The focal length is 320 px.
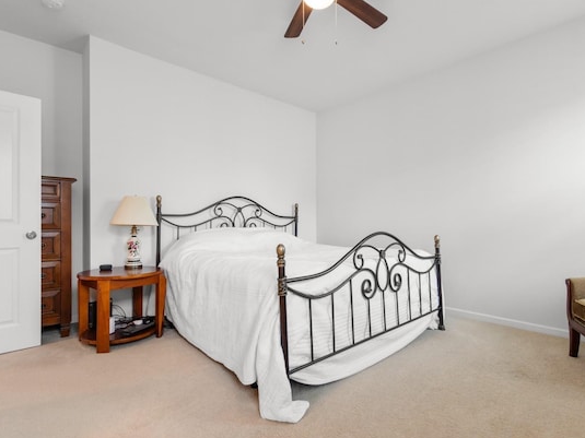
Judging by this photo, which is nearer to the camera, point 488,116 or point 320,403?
point 320,403

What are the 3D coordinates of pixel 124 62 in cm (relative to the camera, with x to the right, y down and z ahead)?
(-163, -151, 317)

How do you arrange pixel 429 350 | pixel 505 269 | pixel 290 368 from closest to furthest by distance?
pixel 290 368, pixel 429 350, pixel 505 269

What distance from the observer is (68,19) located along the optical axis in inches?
109

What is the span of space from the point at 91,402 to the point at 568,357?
10.3 feet

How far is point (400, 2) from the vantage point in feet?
8.21

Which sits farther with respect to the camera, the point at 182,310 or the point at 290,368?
the point at 182,310

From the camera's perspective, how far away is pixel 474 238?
3243 mm

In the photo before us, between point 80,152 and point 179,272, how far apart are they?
5.50ft

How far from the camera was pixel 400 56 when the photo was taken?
329 centimetres

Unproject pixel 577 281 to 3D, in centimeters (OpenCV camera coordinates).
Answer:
(204, 45, 222)

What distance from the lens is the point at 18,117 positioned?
259 cm

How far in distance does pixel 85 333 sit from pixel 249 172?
7.95ft

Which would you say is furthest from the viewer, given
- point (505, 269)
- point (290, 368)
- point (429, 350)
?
point (505, 269)

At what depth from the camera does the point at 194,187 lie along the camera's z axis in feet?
11.9

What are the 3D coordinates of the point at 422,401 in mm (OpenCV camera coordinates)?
(718, 1006, 1728)

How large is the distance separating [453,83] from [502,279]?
2.10m

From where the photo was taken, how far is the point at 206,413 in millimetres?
1654

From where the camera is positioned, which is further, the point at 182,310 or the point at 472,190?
the point at 472,190

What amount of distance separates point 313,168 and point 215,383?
3548 mm

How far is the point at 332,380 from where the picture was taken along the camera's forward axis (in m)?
1.91

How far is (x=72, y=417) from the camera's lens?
1.63 m

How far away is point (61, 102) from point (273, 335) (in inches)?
124
